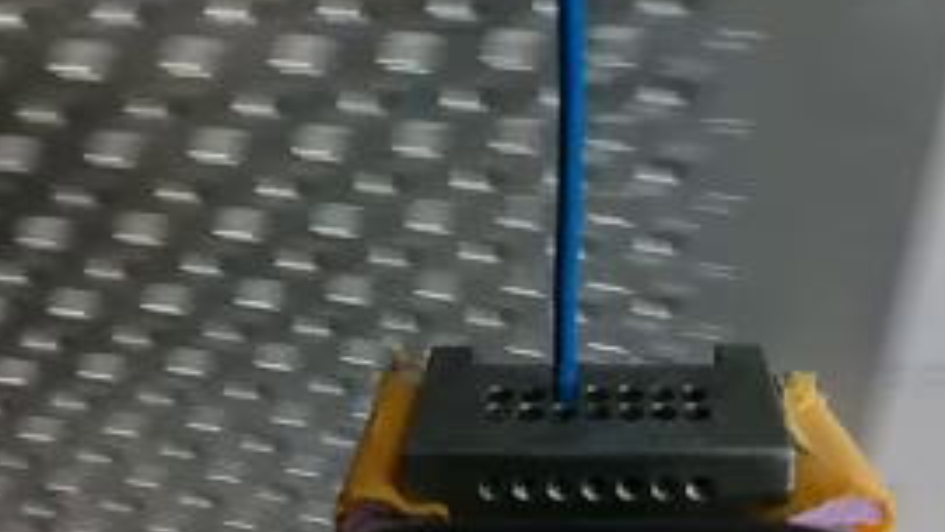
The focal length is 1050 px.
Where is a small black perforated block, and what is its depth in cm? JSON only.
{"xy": [670, 439], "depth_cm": 11.1}
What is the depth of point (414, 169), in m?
0.218
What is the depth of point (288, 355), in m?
0.248
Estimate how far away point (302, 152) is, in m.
0.213
